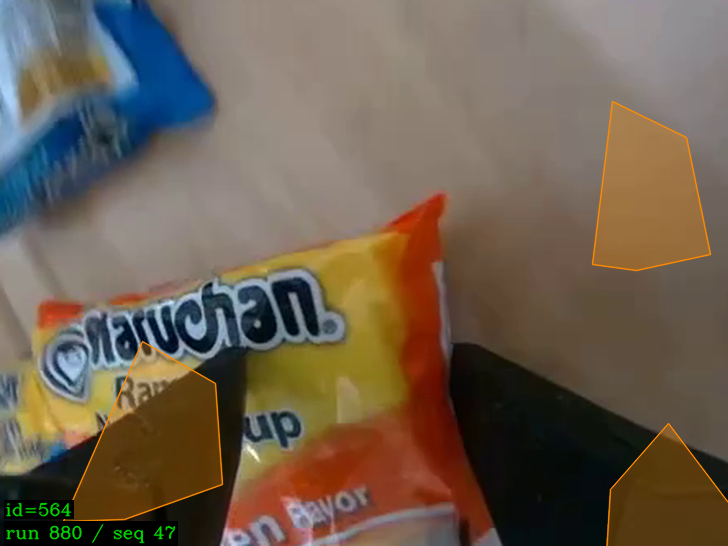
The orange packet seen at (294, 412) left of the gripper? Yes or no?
yes
